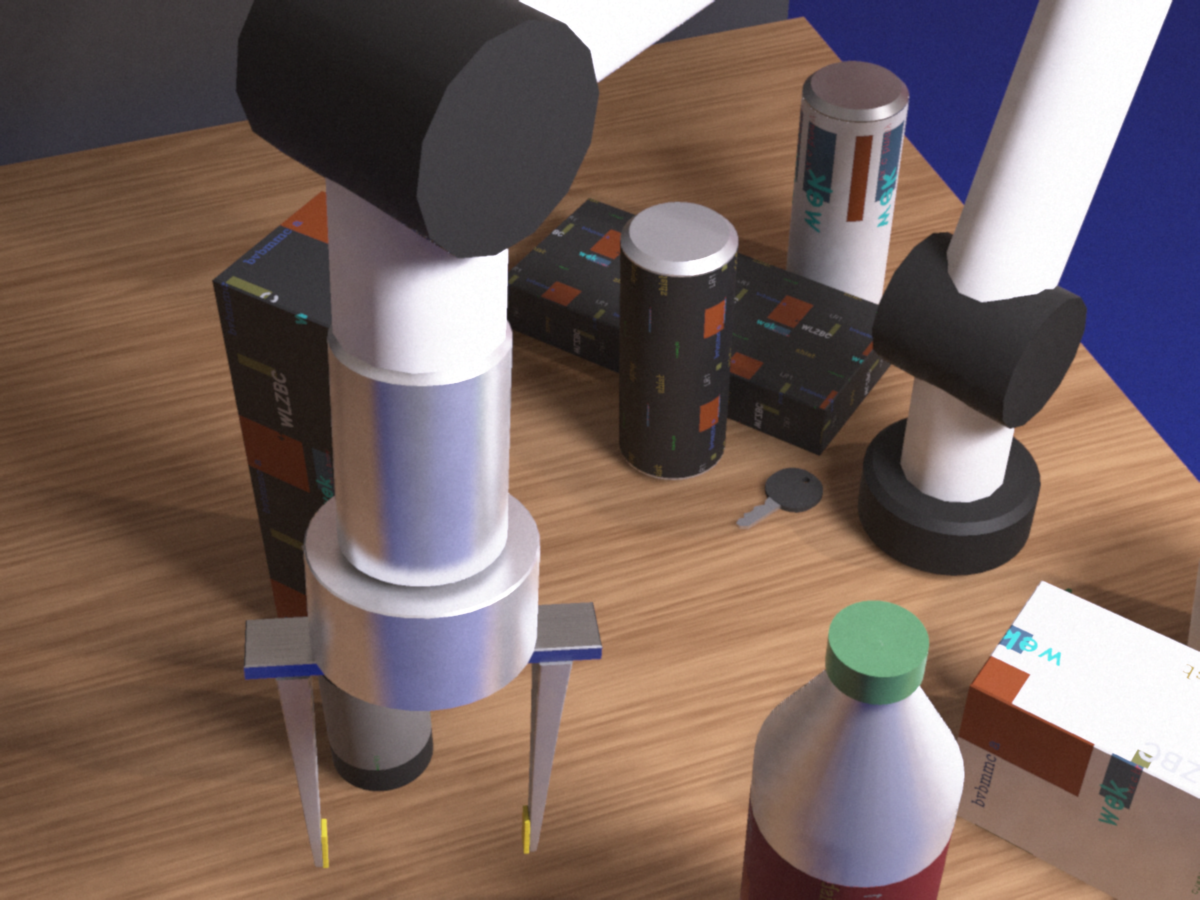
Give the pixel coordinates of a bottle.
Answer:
(855, 773)

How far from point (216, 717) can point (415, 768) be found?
0.311 ft

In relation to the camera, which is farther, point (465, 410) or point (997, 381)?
point (997, 381)

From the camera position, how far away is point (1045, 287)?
28.97 inches

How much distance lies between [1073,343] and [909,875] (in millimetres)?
292

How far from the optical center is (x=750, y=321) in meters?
0.905

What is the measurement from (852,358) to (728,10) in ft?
1.408

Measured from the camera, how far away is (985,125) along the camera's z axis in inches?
98.64

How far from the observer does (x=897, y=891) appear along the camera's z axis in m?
0.564

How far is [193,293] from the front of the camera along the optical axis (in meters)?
0.973

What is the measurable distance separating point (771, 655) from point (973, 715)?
0.413ft

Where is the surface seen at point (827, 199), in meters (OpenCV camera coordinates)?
(0.116, -0.127, 0.896)

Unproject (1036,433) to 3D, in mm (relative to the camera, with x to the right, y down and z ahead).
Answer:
(220, -8, 889)

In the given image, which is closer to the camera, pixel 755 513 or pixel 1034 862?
pixel 1034 862

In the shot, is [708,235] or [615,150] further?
[615,150]

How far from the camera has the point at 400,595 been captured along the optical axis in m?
0.512

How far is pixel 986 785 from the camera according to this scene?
699 mm

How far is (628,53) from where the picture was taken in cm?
46.7
